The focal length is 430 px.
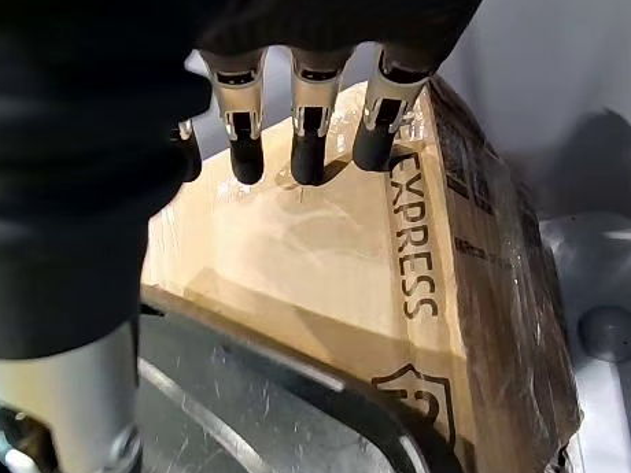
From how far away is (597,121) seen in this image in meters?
0.273

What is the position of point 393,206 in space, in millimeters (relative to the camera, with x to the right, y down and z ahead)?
(29, -11, 162)

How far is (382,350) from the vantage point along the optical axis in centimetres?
15.2

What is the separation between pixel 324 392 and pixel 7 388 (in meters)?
0.088

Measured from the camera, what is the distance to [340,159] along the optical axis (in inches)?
6.91

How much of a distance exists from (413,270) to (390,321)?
20mm

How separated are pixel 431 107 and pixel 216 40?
0.104 meters

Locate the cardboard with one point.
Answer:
(284, 239)

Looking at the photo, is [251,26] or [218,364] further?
[218,364]

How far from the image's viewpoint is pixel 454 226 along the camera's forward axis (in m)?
0.156

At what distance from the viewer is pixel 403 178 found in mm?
162

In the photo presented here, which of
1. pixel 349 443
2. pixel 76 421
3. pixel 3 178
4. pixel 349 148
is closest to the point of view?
pixel 3 178

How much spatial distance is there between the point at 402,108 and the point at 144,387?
162mm

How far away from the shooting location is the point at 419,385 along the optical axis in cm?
14.2

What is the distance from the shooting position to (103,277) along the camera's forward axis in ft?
0.194

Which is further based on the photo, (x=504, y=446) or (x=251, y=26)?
(x=504, y=446)

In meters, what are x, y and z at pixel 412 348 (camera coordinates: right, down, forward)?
(0.032, 0.038, 0.147)

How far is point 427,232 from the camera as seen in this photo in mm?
154
